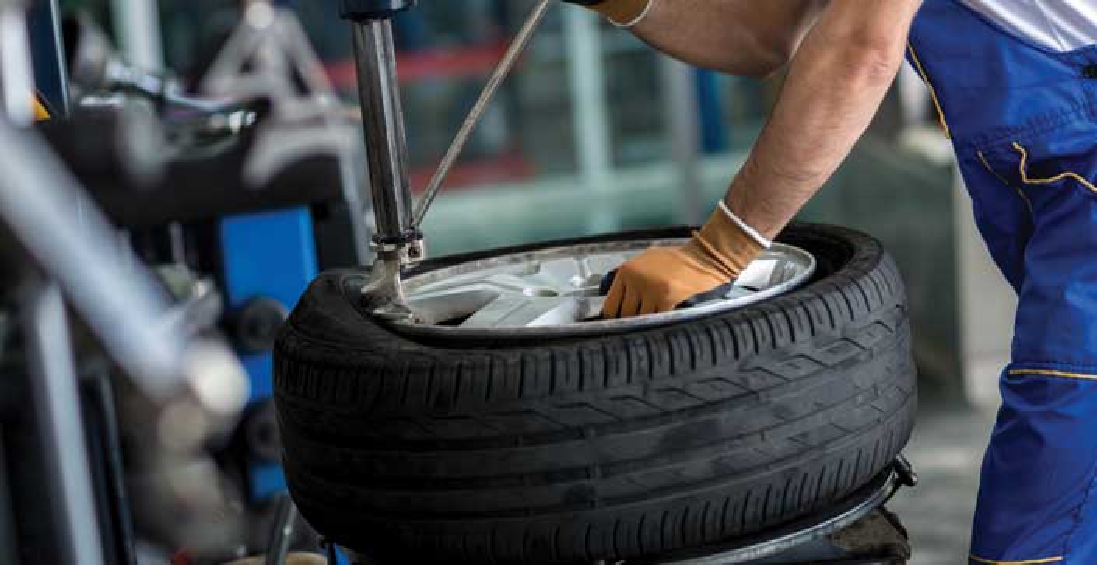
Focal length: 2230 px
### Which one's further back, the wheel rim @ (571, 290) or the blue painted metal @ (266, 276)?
the blue painted metal

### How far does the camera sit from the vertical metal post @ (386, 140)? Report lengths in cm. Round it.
224 cm

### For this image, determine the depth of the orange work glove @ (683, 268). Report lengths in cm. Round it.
229 cm

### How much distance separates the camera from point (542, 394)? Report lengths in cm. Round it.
208 cm

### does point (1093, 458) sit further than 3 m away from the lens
nope

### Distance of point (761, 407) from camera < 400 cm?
yep

